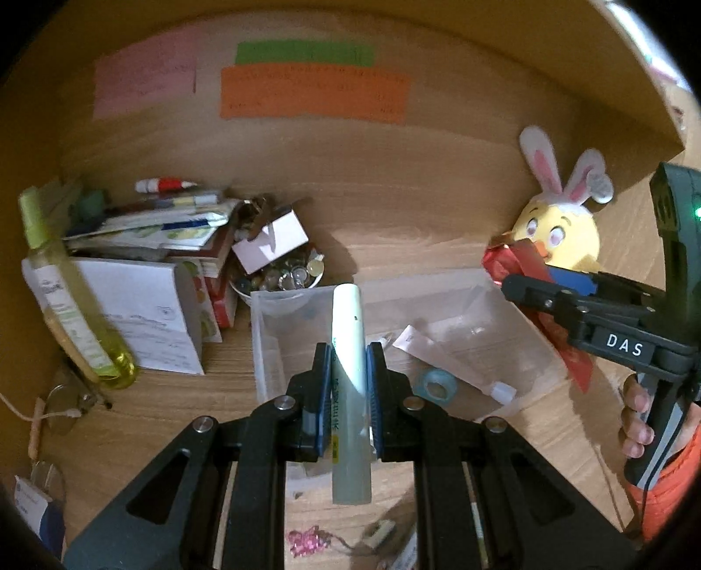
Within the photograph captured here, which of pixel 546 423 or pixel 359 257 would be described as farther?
pixel 359 257

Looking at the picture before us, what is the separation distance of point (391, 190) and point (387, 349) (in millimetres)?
193

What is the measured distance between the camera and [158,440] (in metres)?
0.167

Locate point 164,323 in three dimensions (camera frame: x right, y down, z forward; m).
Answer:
(-0.157, 0.034, 0.187)

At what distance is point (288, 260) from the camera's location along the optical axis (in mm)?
289

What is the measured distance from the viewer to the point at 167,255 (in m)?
0.173

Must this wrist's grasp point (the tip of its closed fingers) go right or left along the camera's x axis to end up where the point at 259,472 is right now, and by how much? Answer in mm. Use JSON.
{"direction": "left", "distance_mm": 21}

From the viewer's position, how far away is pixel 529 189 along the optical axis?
0.350 meters

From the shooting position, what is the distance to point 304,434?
6.8cm

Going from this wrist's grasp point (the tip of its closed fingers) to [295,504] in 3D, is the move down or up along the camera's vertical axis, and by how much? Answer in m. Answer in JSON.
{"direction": "down", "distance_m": 0.135}

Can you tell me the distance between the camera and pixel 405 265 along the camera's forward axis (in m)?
0.399

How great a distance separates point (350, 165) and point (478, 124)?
0.596ft

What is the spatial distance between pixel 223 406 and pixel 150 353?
0.315 ft

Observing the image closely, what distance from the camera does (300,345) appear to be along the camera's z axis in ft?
0.907

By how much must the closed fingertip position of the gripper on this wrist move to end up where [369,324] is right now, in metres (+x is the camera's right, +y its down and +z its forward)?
(0.020, 0.008, 0.156)

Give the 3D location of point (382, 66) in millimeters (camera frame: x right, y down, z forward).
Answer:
(35, -236, 221)

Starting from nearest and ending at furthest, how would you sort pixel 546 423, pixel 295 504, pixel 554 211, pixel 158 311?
1. pixel 295 504
2. pixel 158 311
3. pixel 546 423
4. pixel 554 211

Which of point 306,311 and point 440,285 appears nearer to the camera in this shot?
point 306,311

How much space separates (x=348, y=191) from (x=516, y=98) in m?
0.281

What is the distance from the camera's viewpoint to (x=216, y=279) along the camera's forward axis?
0.235m

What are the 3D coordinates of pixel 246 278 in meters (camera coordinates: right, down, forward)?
(-0.106, -0.006, 0.263)

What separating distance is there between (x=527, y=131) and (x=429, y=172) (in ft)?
0.556

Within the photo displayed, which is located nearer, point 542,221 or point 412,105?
point 412,105

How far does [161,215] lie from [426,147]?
0.984 feet

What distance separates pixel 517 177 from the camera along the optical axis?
1.097 ft

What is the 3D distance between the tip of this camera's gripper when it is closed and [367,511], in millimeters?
145

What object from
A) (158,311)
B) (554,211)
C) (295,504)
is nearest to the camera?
(295,504)
